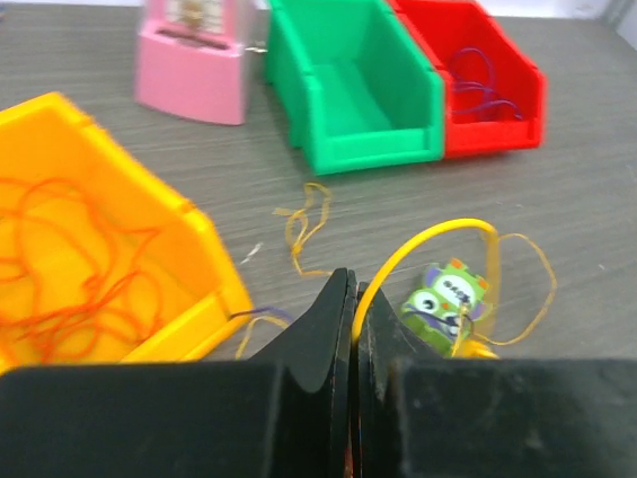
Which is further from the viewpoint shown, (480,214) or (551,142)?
(551,142)

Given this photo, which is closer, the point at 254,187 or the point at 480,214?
the point at 254,187

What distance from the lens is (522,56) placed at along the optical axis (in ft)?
1.52

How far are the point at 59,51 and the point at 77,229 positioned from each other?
20.8cm

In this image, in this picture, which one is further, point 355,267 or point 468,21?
point 468,21

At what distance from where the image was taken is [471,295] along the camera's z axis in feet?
1.16

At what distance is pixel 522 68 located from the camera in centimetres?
46.1

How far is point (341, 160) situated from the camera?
0.39 m

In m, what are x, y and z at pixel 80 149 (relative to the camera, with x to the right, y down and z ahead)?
(-0.146, -0.056, 0.316)

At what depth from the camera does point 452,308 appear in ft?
1.12

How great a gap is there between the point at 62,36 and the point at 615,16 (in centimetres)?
80.9

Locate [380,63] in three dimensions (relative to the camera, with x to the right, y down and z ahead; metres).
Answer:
(0.062, -0.174, 0.477)

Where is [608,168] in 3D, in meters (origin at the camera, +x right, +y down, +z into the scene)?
(0.323, -0.078, 0.510)

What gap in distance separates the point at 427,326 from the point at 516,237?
5.93 inches

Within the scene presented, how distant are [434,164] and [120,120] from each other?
28.0 centimetres

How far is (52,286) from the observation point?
318 mm

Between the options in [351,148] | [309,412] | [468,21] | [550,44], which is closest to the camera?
[309,412]

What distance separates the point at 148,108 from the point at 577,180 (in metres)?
0.42

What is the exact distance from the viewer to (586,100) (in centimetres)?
58.7

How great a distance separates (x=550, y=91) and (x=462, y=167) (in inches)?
8.80

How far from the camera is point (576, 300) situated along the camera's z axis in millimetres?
390

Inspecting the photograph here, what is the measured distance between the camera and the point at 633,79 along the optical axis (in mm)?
650

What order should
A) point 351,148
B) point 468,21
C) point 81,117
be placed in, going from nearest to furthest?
point 81,117 < point 351,148 < point 468,21
